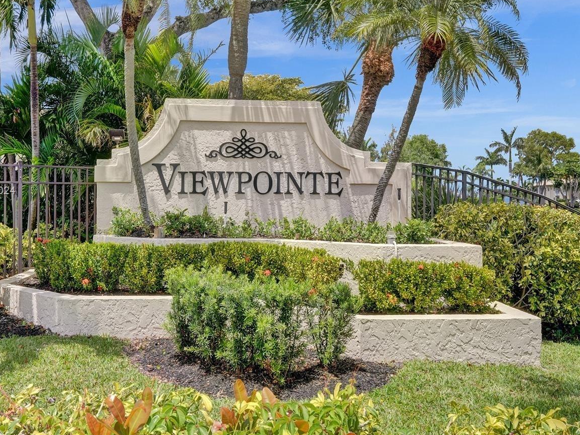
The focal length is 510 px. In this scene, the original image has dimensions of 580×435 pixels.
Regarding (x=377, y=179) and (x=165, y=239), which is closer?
(x=165, y=239)

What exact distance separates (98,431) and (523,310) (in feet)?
28.3

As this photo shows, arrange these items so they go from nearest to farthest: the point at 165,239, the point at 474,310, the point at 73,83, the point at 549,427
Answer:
1. the point at 549,427
2. the point at 474,310
3. the point at 165,239
4. the point at 73,83

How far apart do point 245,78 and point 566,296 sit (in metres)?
16.8

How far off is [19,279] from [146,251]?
2.38 m

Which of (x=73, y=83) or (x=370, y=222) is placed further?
(x=73, y=83)

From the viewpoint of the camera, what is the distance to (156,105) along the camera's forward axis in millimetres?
13048

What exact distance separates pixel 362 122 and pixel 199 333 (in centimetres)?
896

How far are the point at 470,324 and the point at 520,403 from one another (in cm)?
136

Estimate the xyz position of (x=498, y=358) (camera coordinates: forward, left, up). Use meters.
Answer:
(6.44, -2.49, -1.68)

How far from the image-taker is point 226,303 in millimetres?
5043

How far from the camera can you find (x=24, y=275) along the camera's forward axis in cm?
827

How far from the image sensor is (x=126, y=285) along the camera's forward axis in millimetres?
7164

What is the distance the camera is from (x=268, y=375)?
5188mm

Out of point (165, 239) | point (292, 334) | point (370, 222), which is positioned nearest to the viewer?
point (292, 334)

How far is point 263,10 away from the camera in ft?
56.9

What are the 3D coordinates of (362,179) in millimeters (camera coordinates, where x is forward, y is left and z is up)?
(10337, -1440, 772)

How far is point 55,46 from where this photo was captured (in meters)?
13.3

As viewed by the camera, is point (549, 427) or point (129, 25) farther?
point (129, 25)

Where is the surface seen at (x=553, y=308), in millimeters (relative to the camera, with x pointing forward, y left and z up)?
(8596, -4189, -1447)

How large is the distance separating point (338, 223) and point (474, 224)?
7.96 feet

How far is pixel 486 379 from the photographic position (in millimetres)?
5752

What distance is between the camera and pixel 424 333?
6261mm
